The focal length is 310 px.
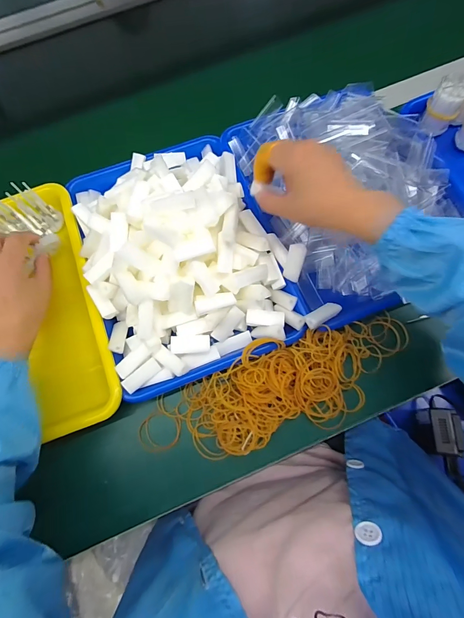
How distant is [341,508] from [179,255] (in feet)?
0.971

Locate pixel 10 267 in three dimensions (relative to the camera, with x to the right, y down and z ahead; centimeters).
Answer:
(-24.4, -4.5, 34.3)

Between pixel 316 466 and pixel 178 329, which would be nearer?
pixel 178 329

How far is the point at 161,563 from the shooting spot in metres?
0.304

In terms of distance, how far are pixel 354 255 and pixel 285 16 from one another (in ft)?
5.857

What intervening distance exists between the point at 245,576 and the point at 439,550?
148 millimetres

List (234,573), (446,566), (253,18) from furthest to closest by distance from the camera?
(253,18) > (234,573) > (446,566)

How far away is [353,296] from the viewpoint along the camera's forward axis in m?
0.405

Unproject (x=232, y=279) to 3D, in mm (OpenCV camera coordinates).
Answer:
(1, -35, 363)

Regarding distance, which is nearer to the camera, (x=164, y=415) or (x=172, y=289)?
(x=172, y=289)

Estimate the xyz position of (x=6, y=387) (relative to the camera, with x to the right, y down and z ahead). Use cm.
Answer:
(-21.6, 7.5, 29.8)

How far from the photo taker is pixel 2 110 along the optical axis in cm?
115.0

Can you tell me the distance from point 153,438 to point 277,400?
0.518 feet

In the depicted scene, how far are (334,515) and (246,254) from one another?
273mm

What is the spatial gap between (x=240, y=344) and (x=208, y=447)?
0.128m

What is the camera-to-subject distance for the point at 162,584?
0.270 meters

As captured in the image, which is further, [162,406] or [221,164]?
[221,164]

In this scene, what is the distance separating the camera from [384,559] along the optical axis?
0.740 ft

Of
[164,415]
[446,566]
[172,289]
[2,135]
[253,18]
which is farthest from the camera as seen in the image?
[253,18]

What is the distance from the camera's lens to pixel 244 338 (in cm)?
38.7

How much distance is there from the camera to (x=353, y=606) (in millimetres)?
209

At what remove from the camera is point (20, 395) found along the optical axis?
1.004 ft

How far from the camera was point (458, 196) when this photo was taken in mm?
400
